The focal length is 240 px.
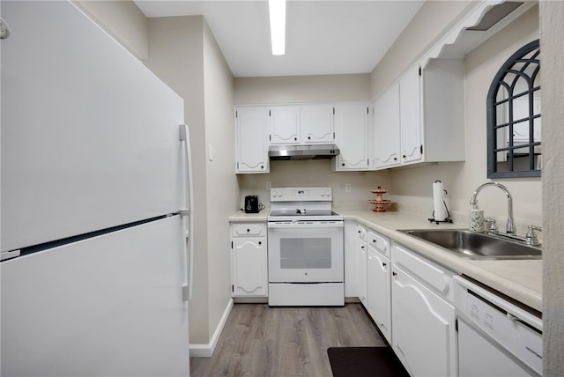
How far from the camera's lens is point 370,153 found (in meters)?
2.83

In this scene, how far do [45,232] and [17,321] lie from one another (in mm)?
153

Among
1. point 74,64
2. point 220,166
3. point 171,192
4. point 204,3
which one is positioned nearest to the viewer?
point 74,64

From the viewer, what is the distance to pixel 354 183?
10.2 feet

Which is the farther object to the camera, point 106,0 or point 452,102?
point 452,102

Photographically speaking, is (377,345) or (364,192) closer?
(377,345)

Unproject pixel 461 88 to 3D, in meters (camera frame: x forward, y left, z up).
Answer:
(1.79, -1.36, 0.76)

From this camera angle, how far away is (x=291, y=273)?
2.45 meters

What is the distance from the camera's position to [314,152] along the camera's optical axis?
262 cm

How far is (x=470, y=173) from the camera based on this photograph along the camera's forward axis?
174 centimetres

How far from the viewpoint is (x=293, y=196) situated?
304 cm

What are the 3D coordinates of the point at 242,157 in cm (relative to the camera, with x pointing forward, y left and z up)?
(285, 47, 38)

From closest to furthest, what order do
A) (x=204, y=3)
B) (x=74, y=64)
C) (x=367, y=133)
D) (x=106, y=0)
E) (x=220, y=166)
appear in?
1. (x=74, y=64)
2. (x=106, y=0)
3. (x=204, y=3)
4. (x=220, y=166)
5. (x=367, y=133)

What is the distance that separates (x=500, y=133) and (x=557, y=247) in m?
1.63

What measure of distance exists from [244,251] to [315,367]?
1.20 m

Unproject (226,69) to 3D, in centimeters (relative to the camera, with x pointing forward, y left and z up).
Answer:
(253, 60, 128)

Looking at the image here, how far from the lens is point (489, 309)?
85 cm

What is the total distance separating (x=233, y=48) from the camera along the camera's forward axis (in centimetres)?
229

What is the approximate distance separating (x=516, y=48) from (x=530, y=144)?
0.58 m

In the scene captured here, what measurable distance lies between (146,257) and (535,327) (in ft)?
3.91

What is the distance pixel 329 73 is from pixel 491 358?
2.85m

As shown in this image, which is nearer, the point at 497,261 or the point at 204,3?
the point at 497,261

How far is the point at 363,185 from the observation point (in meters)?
3.11
